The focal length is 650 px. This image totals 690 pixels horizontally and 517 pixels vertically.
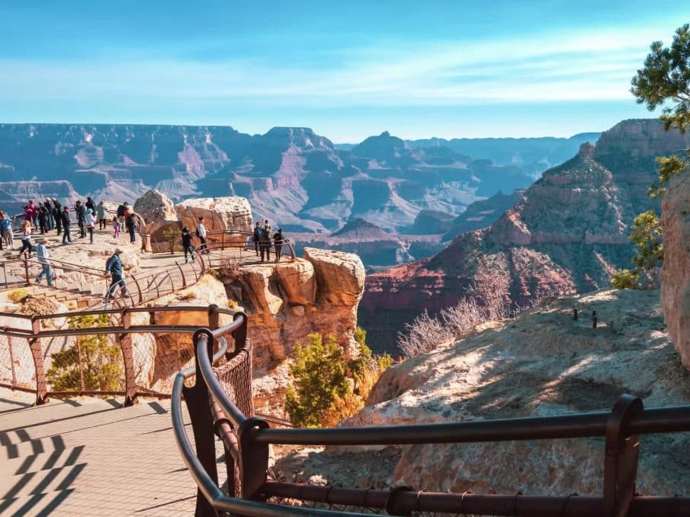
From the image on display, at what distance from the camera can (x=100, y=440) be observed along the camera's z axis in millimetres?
6397

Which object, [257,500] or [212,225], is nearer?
[257,500]

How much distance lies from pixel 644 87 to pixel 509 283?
194 feet

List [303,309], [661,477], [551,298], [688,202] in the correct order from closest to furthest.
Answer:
[661,477] → [688,202] → [551,298] → [303,309]

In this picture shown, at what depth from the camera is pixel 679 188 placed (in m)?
5.59

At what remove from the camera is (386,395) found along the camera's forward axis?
787cm

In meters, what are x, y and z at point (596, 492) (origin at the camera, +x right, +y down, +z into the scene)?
(1.72, 1.60, 4.40)

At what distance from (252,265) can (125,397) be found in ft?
55.5

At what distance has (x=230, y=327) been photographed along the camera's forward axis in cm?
391

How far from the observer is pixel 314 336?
1317 cm

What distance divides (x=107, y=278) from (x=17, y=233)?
12.5 meters

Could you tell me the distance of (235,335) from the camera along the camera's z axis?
4007mm

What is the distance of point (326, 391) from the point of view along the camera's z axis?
11.7 m

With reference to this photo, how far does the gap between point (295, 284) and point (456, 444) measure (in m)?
19.5

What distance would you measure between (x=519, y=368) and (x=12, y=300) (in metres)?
15.6

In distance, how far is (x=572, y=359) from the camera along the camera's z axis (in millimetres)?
6659

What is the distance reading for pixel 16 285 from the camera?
762 inches

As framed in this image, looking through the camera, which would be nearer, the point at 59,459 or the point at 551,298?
the point at 59,459

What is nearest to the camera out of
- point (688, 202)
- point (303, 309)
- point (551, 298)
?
point (688, 202)

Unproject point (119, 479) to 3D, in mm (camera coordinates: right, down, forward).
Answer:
(-1874, 1837, 5394)

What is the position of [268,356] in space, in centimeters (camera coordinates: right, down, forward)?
(-288, 368, 2440)

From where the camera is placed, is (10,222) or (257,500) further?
(10,222)

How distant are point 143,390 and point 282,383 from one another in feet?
52.2
